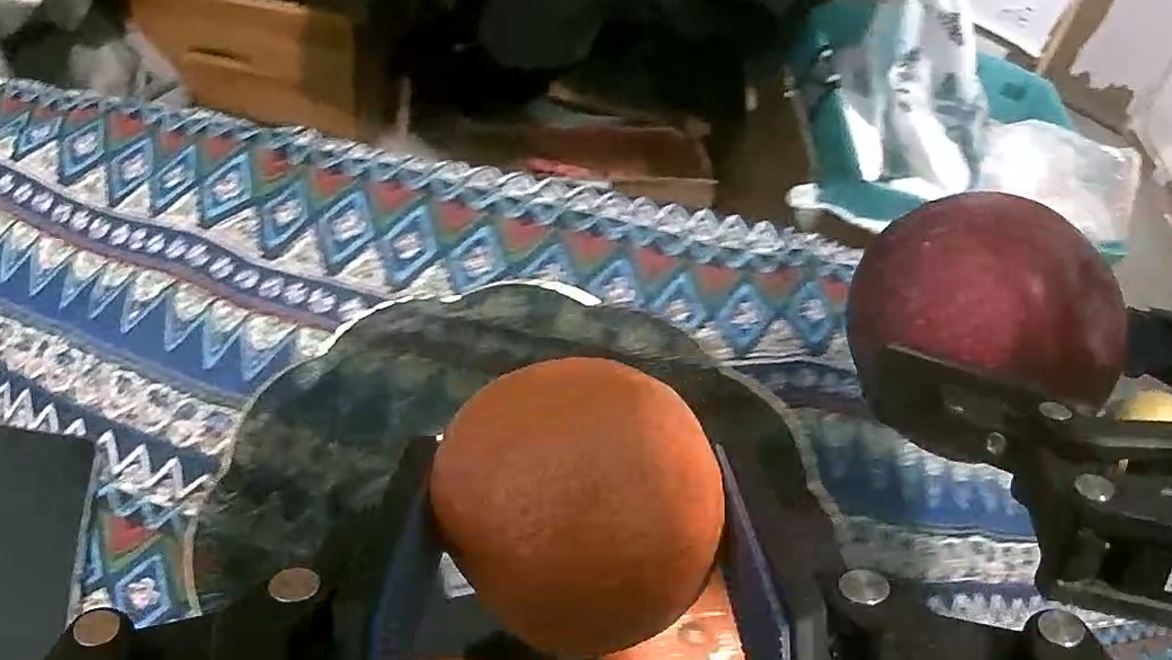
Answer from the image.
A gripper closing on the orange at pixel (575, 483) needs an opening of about 4.1 centimeters.
